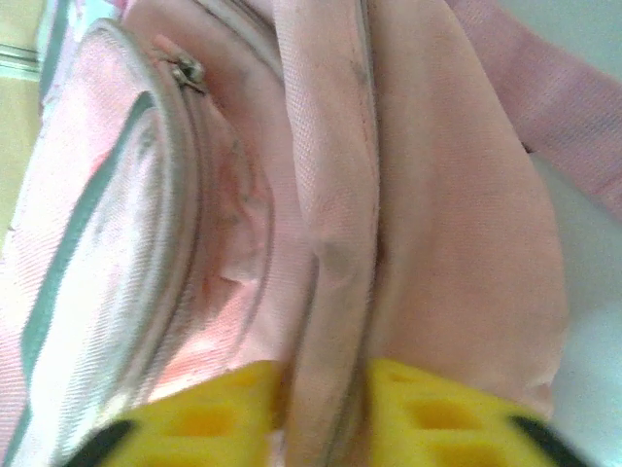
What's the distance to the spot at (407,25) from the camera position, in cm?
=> Approximately 9.5 cm.
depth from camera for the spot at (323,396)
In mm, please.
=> It's roughly 78 mm from the lens.
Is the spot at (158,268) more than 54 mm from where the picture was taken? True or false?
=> true
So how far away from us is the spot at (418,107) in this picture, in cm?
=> It's about 9.7 cm away.
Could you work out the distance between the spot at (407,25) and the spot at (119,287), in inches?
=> My estimate is 3.7 in.
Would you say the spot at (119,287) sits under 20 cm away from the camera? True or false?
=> true
